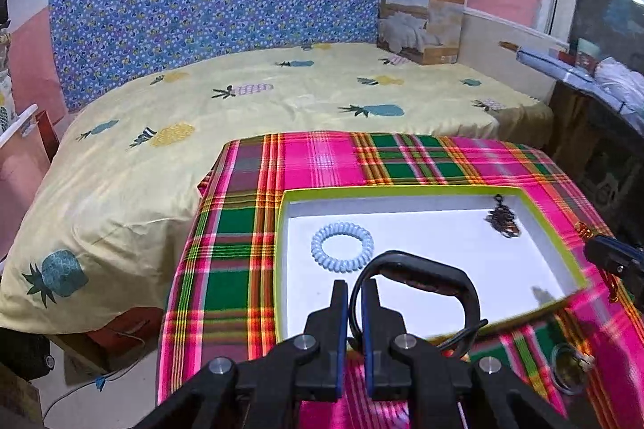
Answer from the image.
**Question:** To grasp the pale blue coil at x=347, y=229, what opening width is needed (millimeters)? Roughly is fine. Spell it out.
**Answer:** fifty-five millimetres

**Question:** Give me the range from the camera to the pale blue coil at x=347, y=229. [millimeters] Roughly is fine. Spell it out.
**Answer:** two hundred fifty-four millimetres

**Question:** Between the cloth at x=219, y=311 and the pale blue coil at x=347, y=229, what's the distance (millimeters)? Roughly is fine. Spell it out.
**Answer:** one hundred thirty-five millimetres

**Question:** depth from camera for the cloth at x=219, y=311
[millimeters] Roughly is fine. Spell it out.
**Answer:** one hundred eighty-five millimetres

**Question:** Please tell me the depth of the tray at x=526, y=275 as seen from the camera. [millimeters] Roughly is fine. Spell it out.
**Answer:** two hundred thirty-five millimetres

